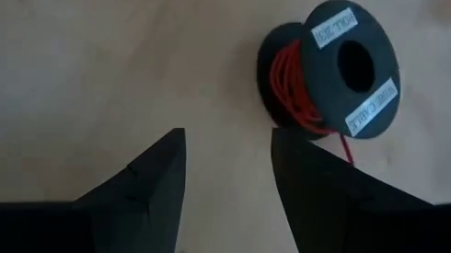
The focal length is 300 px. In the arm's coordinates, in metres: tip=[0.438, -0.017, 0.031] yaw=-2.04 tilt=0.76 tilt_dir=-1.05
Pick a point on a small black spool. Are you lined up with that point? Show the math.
Small black spool: at (351, 68)
Spot straight below the gripper: (196, 144)
Gap right in the image ≈ 0.067 m
Gap up in the image ≈ 0.036 m
Image right, in the arm's axes = (cos(yaw), sin(yaw)) = (cos(-2.04), sin(-2.04)) = (-0.452, -0.892)
Image up, in the arm's axes = (-sin(yaw), cos(yaw)) = (0.892, -0.452)
Move = gap right × image right + gap up × image up = 0.067 × (-0.452, -0.892) + 0.036 × (0.892, -0.452) = (0.002, -0.076) m
Target = tip + move = (0.438, -0.017) + (0.002, -0.076) = (0.440, -0.093) m
Distance to move = √(0.002² + (-0.076)²) = 0.076 m
Lined up (within 0.02 m)? 0.076 ≥ 0.02, so no
